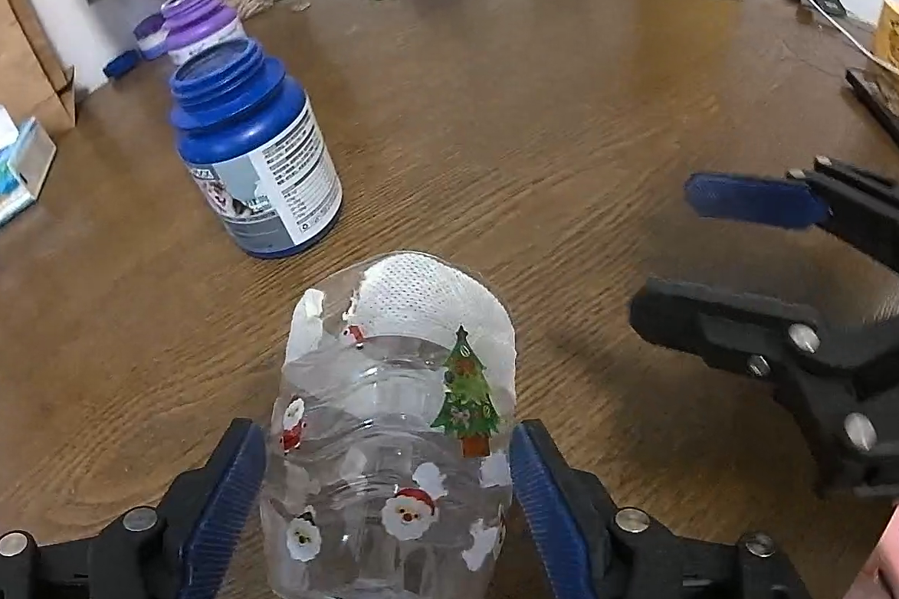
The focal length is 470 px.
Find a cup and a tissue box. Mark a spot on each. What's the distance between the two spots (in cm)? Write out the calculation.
Cup: at (386, 496), depth ≈ 9.8 cm
Tissue box: at (7, 182), depth ≈ 33.2 cm
Difference in the image plane ≈ 39.4 cm
Depth difference = 33.2 - 9.8 = 23.4 cm
Straight-line distance = √(difference in the image plane² + depth difference²) = √(39.4² + 23.4²) = 45.8 cm
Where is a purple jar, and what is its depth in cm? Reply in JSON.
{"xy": [198, 20], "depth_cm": 28.9}
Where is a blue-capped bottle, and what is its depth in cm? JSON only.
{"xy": [250, 141], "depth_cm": 17.7}
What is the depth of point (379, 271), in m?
0.126
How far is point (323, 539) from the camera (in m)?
0.097
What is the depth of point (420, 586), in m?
0.093
